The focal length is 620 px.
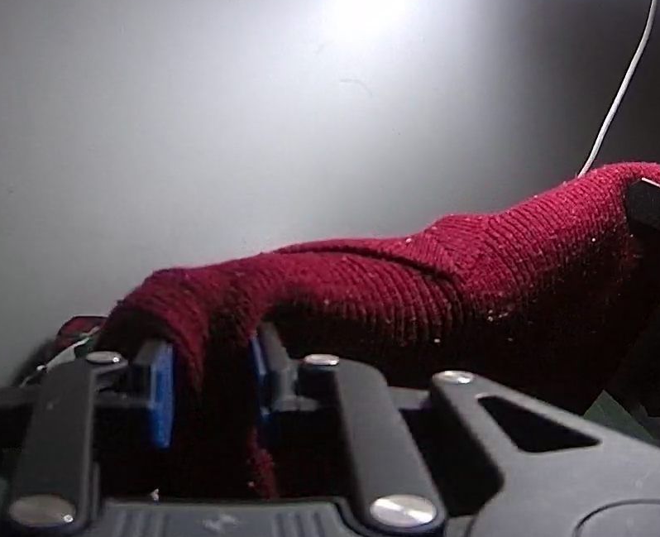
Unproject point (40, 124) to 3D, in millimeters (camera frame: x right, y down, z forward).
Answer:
(-216, -106, 419)

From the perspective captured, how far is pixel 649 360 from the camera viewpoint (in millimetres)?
1560

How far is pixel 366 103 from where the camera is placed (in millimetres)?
588

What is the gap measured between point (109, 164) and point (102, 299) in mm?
138

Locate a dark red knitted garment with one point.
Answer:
[414,294]

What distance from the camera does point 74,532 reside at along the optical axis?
2.30 inches

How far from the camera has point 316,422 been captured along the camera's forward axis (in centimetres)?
10.0

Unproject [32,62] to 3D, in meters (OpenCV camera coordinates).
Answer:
(-0.212, -0.146, 0.389)

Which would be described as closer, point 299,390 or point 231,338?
point 299,390

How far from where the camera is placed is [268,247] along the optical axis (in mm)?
619

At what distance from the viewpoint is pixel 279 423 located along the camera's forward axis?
10.2cm

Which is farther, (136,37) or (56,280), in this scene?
(56,280)

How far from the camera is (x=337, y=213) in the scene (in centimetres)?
64.7

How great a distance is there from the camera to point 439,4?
0.571 meters

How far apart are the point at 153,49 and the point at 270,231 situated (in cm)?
22.8

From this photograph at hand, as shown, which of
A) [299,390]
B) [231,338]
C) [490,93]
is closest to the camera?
[299,390]

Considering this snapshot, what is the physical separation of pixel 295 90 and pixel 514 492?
50.2 centimetres

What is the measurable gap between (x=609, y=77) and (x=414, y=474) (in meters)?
0.884
